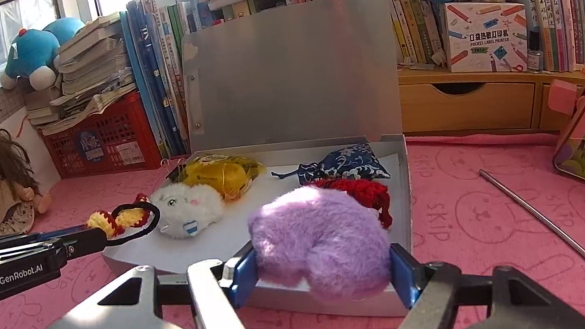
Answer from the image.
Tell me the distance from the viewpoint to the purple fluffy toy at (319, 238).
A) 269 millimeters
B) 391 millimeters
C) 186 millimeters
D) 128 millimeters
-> D
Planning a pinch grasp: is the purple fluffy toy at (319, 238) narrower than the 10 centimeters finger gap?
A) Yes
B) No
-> A
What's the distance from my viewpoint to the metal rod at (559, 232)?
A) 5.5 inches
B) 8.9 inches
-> B
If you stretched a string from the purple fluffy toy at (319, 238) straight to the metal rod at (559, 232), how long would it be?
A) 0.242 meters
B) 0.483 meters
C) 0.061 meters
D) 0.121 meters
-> A
